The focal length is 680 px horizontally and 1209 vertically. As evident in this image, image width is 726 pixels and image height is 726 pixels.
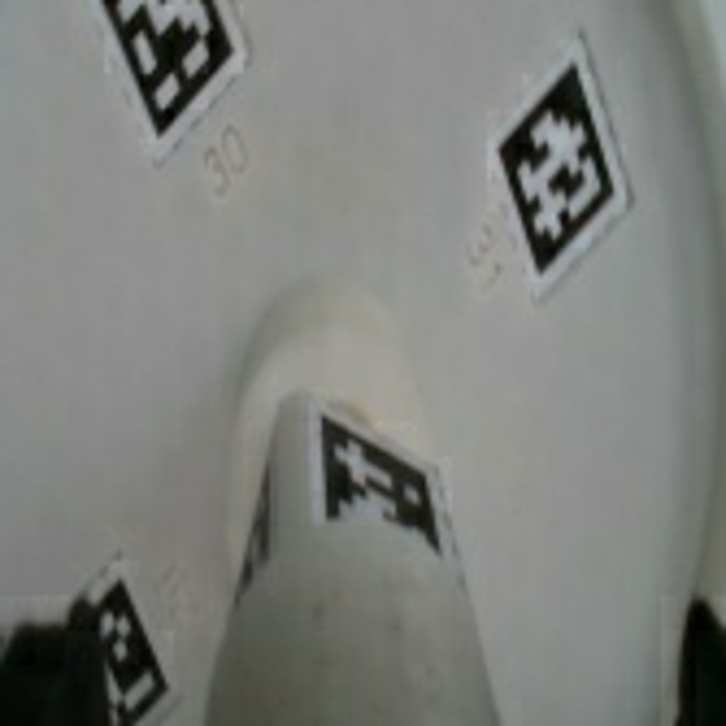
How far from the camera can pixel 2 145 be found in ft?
0.489

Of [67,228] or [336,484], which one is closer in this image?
[336,484]

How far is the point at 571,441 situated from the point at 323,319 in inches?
2.56

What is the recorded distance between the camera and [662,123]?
0.528ft

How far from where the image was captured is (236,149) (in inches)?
6.05

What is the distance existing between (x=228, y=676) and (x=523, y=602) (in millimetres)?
107

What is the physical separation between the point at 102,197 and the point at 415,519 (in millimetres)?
88

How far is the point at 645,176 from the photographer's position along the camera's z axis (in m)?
0.163

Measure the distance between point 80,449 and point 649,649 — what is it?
0.145m

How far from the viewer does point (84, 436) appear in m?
0.161

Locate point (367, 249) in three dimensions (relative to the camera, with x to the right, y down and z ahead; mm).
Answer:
(1, -15, 160)

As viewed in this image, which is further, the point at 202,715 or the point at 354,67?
the point at 202,715

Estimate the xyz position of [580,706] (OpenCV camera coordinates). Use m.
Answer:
(0.057, 0.050, 0.183)

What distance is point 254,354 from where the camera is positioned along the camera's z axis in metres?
0.160

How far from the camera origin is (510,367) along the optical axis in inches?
6.61

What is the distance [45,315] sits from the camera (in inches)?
6.12

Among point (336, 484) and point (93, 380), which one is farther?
point (93, 380)

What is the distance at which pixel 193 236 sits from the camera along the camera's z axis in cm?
15.6

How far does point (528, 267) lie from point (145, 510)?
0.097 meters

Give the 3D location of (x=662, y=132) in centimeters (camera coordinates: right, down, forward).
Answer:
(7.0, -3.0, 16.1)

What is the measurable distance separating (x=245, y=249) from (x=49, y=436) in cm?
5.2

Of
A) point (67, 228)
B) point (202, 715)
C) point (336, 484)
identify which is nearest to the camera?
point (336, 484)

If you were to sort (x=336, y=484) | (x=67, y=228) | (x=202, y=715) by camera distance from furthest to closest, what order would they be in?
(x=202, y=715) > (x=67, y=228) > (x=336, y=484)
